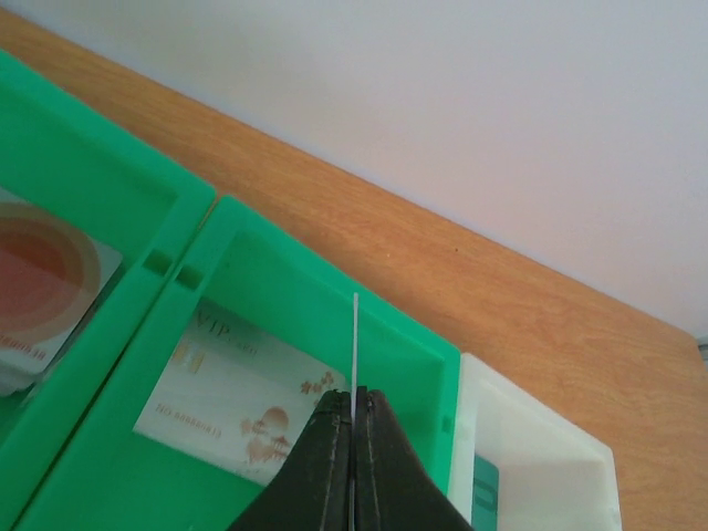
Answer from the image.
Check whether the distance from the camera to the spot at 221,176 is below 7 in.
no
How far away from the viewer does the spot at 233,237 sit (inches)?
around 6 in
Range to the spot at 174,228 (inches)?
around 5 in
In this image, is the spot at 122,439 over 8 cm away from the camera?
yes
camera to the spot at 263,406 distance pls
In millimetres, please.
around 186 mm
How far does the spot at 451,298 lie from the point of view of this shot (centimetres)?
around 33 cm
